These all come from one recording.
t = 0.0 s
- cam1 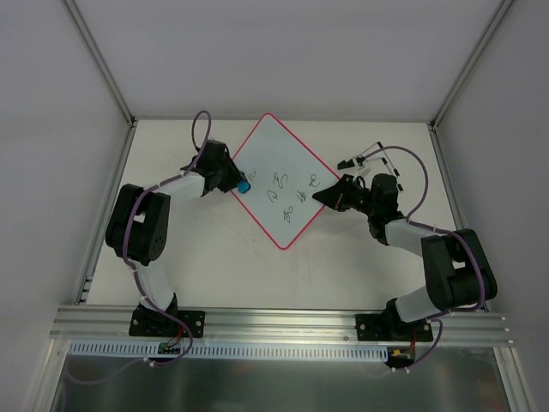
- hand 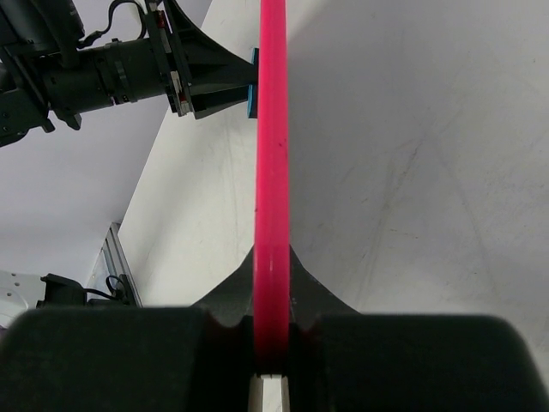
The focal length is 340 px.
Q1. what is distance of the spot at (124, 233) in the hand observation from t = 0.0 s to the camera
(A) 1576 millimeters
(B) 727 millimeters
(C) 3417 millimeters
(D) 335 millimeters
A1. B

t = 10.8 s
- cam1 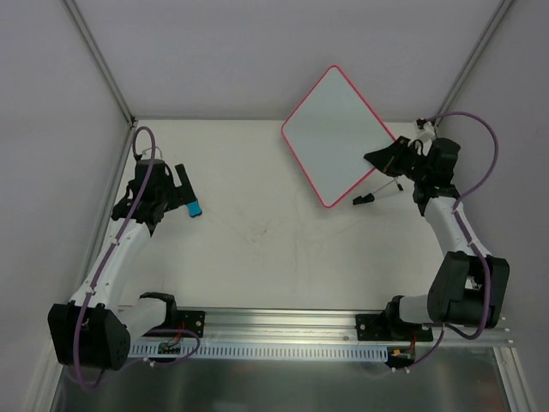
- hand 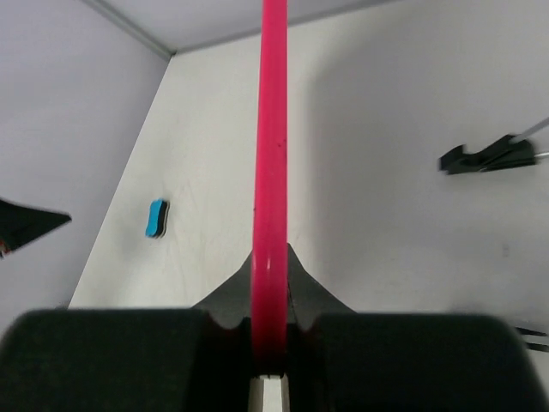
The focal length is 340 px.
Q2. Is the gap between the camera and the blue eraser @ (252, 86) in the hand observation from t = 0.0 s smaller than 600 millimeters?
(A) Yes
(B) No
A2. A

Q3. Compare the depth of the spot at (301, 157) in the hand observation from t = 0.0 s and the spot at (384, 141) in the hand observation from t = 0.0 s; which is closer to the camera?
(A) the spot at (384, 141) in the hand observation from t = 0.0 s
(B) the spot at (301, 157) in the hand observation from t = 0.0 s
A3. A

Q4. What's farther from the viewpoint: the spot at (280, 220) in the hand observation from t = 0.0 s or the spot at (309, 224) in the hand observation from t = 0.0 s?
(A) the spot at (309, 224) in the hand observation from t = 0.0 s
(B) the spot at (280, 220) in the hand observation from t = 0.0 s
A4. A

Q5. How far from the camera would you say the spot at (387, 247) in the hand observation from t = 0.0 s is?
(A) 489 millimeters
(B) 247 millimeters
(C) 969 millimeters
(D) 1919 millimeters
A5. B

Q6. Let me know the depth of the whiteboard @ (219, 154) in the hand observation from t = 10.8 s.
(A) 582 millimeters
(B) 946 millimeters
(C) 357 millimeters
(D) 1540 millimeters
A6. A

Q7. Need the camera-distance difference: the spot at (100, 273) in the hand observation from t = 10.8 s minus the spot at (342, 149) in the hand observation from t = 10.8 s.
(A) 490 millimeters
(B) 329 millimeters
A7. B

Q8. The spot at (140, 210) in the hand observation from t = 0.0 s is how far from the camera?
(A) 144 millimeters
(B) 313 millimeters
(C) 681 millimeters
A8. C

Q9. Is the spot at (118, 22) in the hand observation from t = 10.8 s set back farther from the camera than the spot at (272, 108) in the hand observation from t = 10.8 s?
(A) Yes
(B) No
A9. A

